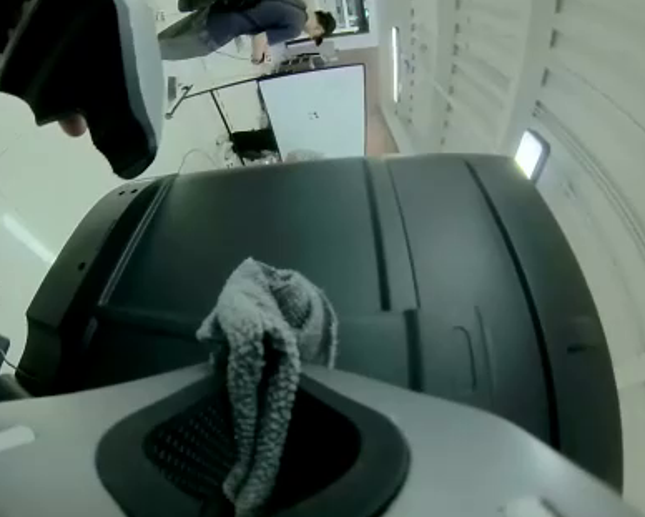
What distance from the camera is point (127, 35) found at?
0.160 feet

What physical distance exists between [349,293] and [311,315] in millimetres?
122

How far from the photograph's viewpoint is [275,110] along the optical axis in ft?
6.653

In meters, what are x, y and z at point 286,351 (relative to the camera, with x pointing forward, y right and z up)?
(0.085, -0.012, -0.033)

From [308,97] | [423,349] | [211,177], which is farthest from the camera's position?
[308,97]

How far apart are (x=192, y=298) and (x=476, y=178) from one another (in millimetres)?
379

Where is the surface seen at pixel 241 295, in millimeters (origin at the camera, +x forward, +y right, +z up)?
(98, -32, -15)

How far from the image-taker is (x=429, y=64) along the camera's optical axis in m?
2.802

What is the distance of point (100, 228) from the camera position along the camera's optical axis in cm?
26.6

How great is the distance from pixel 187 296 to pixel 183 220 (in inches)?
4.91

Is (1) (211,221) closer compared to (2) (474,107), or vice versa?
(1) (211,221)

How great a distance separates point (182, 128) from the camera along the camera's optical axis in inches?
80.26

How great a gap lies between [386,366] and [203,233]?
10.41 inches

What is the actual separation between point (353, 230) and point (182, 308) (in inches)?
7.91

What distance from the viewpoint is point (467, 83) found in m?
2.259

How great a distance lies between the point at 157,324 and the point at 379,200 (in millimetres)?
286

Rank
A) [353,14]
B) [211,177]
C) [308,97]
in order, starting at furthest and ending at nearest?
1. [353,14]
2. [308,97]
3. [211,177]

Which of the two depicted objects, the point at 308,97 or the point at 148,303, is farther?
the point at 308,97

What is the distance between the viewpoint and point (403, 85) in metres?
3.573

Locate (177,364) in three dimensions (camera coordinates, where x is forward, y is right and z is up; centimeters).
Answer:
(20.0, -12.9, -10.3)

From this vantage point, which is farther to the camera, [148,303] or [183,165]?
[183,165]

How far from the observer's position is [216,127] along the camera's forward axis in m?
2.670

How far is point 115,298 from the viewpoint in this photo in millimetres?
239
